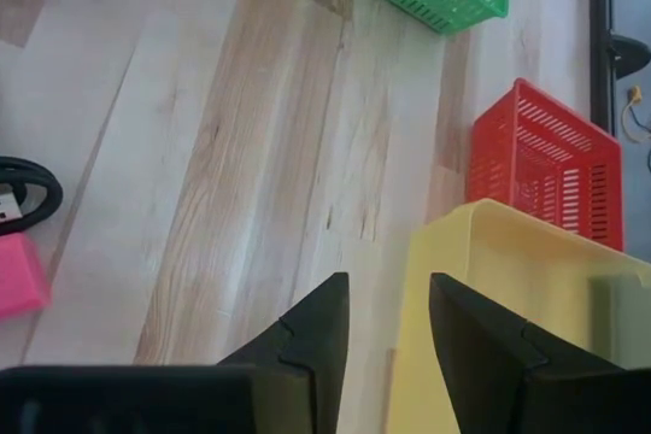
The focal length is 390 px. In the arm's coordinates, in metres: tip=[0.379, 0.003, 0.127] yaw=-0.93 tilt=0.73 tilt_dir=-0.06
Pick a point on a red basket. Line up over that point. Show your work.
Red basket: pixel (545, 158)
Where the gripper would land: (249, 287)
Gap right in the picture: about 0.283 m
Gap up in the picture: about 0.126 m
Picture right, in the arm's axes = (cos(yaw), sin(yaw)) = (cos(-0.93), sin(-0.93)) = (0.598, -0.802)
Picture up, in the arm's axes = (-sin(yaw), cos(yaw)) = (0.802, 0.598)
Move = gap right * picture right + gap up * picture up = 0.283 * (0.598, -0.802) + 0.126 * (0.802, 0.598) = (0.270, -0.152) m
Target = tip + move = (0.379, 0.003) + (0.270, -0.152) = (0.649, -0.149) m
Length of the move = sqrt(0.270^2 + (-0.152)^2) = 0.310 m
Lined up already (within 0.02 m)? 0.310 >= 0.02, so no
